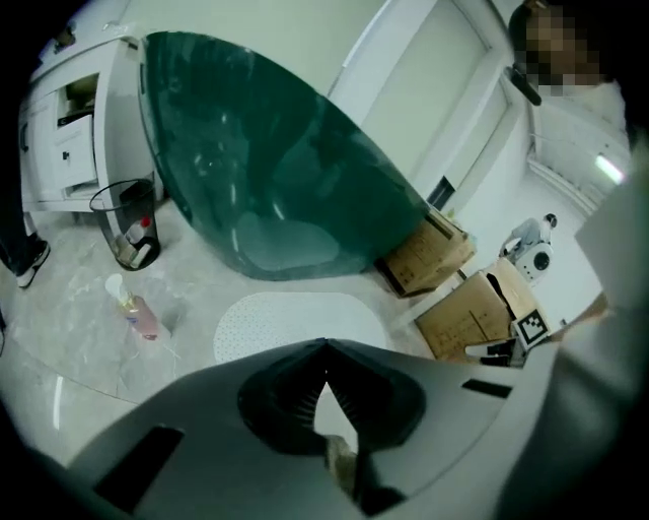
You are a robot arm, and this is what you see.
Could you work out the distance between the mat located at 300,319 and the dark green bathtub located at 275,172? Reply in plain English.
The real-world distance between the mat located at 300,319 and the dark green bathtub located at 275,172 is approximately 0.489 meters.
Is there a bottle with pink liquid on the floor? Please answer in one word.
Yes
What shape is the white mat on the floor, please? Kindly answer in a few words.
An elongated, rounded shape
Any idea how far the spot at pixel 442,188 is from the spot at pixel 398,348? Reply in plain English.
The spot at pixel 398,348 lies at a distance from the spot at pixel 442,188 of about 2.453 meters.
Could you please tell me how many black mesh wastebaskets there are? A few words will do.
One wastebasket
